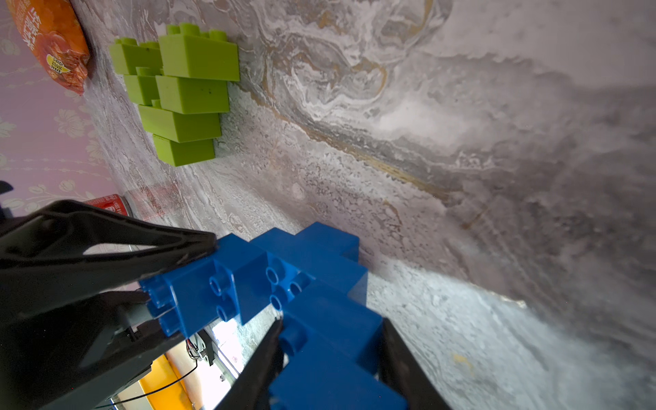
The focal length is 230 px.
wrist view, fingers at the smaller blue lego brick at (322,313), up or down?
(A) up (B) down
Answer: A
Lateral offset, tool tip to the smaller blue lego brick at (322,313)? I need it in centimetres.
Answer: Left 0.3cm
